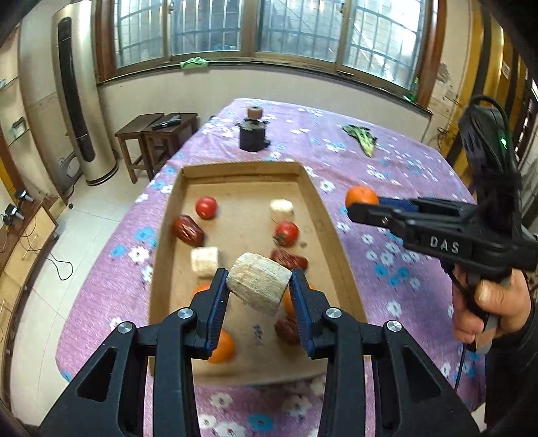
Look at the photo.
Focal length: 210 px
If the only one of the red tomato at pixel column 206, row 205 and the orange at pixel column 225, row 351 left unmoved is the one nearest the lens, is the red tomato at pixel column 206, row 205 left unmoved?
No.
Suppose scene points in front of the lens get negative z values. Which object's z is the maximum of the two, the red tomato at pixel column 206, row 205 or the orange at pixel column 225, row 351?
The orange.
